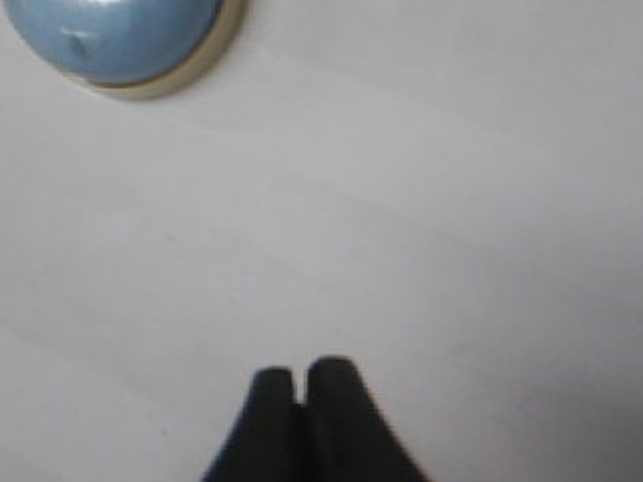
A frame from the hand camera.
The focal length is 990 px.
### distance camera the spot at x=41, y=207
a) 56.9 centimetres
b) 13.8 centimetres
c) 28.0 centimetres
c) 28.0 centimetres

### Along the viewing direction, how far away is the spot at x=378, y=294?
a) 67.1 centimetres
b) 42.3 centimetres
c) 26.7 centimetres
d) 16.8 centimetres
c) 26.7 centimetres

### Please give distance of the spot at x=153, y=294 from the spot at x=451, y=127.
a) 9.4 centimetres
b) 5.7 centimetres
a) 9.4 centimetres

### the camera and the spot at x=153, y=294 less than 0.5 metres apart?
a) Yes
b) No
a) Yes

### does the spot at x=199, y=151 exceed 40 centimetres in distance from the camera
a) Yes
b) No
b) No

